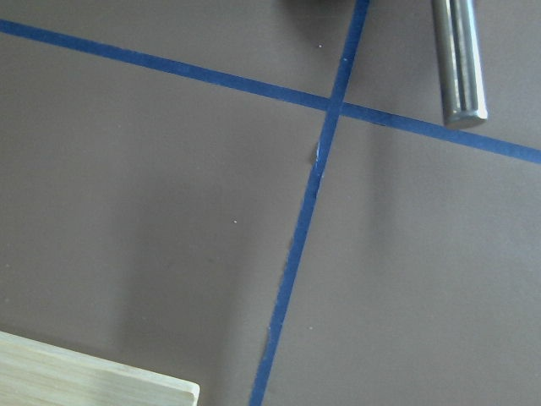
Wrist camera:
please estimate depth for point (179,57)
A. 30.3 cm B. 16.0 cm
A.
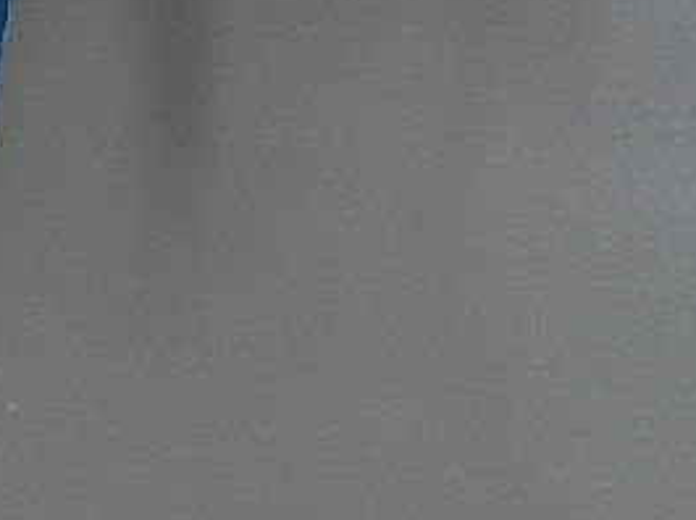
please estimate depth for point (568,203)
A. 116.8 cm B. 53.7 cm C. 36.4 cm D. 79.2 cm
C.
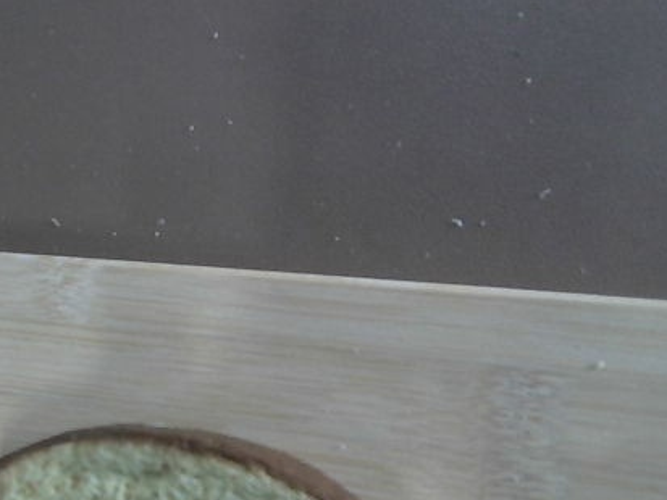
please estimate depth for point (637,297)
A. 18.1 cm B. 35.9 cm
A.
